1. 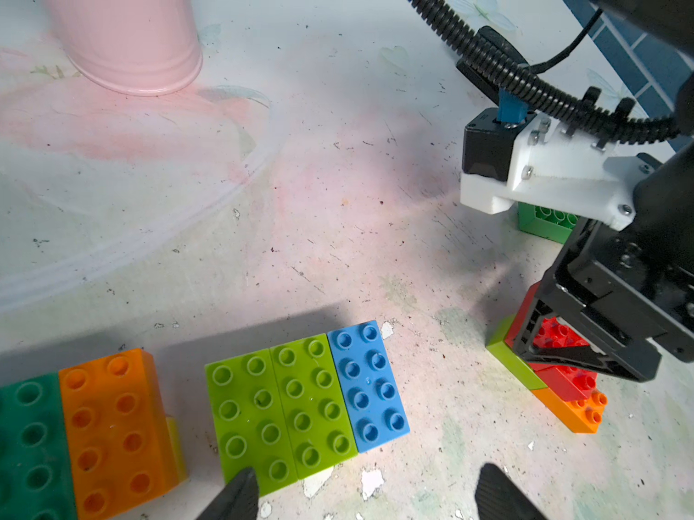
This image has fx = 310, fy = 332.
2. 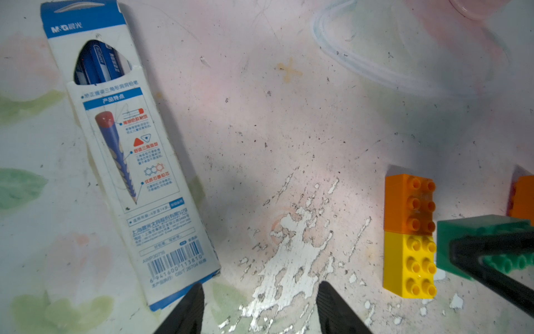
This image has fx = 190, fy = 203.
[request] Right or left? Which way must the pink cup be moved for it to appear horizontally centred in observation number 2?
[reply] left
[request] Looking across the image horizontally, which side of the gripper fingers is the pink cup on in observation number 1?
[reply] left
